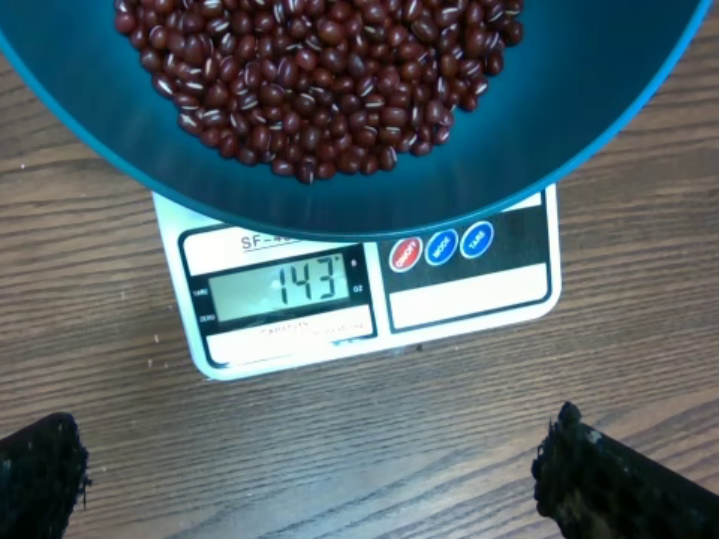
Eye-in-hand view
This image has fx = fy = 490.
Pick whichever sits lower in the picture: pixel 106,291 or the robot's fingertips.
The robot's fingertips.

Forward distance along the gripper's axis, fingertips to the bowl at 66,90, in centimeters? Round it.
About 4 centimeters.

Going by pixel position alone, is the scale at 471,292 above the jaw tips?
Yes.

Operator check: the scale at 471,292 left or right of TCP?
Right.

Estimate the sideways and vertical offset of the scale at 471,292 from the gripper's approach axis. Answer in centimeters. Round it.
6 centimeters right; 2 centimeters down.

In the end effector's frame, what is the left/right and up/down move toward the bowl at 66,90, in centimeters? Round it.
5 centimeters left; 6 centimeters up.

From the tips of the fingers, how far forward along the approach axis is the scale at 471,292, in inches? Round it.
About 4 inches.

